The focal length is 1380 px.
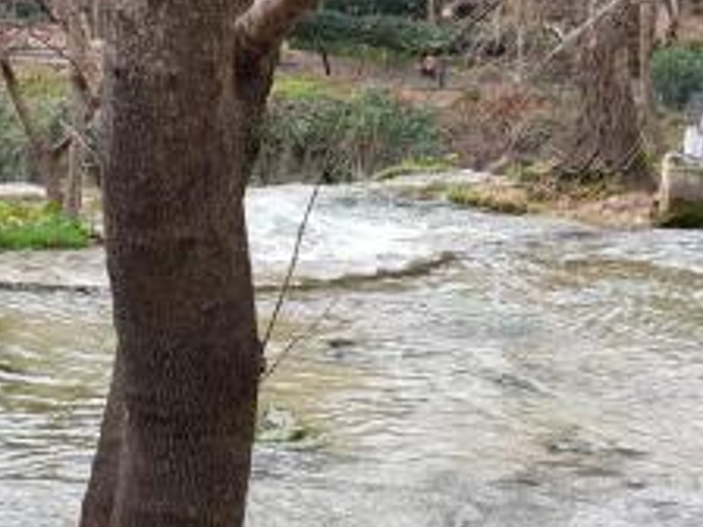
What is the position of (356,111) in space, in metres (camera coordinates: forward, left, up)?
(26.49, -0.08, 2.92)

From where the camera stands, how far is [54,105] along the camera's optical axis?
1735cm

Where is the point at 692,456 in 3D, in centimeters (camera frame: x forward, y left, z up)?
(765, -186, -106)

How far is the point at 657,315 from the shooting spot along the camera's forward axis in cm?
1159

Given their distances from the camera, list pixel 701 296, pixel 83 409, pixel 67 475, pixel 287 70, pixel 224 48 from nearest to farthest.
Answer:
1. pixel 224 48
2. pixel 67 475
3. pixel 83 409
4. pixel 701 296
5. pixel 287 70

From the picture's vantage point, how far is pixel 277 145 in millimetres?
26421

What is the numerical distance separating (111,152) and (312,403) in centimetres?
676

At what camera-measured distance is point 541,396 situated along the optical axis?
346 inches

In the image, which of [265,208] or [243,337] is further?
[265,208]

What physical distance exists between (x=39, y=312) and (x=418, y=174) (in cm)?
1348

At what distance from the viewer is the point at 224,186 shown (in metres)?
1.72

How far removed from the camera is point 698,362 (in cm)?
993

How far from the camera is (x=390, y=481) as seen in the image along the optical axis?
6.93 metres

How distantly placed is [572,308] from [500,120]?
14.0m

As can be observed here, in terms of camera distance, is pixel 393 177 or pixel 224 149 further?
pixel 393 177

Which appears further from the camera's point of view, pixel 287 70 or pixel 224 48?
pixel 287 70

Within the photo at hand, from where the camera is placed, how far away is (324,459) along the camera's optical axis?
7.24 meters

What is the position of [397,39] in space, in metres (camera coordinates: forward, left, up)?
(31.64, -1.03, 5.13)

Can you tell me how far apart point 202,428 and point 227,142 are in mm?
374

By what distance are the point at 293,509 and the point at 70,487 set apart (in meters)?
1.12

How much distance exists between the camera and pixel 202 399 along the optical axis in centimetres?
178

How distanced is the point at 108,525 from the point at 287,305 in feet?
30.6

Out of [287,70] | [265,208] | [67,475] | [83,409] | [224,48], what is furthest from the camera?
[287,70]
